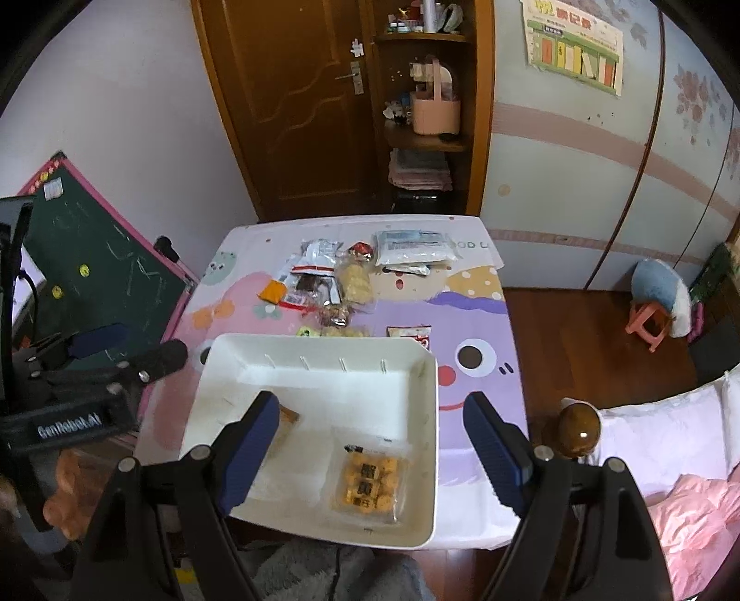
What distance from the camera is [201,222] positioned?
117.9cm

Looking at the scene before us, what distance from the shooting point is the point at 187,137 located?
930 millimetres

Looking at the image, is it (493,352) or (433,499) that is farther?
(493,352)

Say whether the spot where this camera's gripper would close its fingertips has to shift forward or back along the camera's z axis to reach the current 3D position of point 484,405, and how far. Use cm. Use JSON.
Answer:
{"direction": "back", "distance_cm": 2.8}

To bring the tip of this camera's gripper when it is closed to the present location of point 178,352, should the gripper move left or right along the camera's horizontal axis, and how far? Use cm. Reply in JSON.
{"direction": "left", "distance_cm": 10.8}

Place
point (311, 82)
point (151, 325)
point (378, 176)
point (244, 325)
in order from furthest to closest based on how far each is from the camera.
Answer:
1. point (378, 176)
2. point (311, 82)
3. point (151, 325)
4. point (244, 325)

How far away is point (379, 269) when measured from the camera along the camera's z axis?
53.5 centimetres

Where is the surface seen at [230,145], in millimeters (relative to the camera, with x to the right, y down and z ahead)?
(-824, -1010, 1279)

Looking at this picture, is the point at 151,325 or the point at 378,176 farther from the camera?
the point at 378,176

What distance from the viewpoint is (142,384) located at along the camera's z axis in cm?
9.7

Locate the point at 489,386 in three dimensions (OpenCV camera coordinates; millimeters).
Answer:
(171, 99, 376)

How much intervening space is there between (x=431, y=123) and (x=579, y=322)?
1149 mm

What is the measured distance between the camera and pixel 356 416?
1.224 ft

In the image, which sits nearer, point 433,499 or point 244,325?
point 433,499

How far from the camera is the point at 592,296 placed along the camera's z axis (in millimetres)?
1225

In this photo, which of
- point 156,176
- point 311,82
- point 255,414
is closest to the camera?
point 255,414

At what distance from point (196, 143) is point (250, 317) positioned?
3.917ft

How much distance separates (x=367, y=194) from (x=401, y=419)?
153.1cm

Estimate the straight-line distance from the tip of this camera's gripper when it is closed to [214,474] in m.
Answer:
0.080

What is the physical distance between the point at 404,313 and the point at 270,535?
93.7 centimetres

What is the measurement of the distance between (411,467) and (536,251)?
1146 mm

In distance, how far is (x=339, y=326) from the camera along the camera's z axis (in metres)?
0.443

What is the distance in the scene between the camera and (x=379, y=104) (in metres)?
1.121

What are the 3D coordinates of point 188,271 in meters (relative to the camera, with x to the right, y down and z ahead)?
(-0.588, -0.152, 0.767)

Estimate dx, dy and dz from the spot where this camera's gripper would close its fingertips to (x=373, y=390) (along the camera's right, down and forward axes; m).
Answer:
(0.003, 0.066, 0.263)

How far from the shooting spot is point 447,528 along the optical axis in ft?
0.890

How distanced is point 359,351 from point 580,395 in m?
1.118
